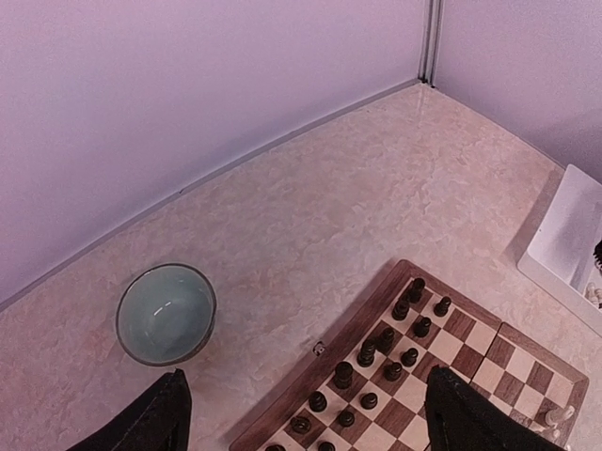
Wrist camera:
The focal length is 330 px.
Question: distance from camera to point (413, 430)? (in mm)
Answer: About 260 mm.

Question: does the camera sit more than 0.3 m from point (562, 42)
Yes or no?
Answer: Yes

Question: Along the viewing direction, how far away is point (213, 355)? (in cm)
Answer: About 35.2 cm from the camera.

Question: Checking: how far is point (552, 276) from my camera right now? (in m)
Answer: About 0.334 m from the camera.

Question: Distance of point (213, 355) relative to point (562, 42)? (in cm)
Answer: Somewhere around 77.4 cm.

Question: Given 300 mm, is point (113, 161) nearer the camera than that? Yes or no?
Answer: No

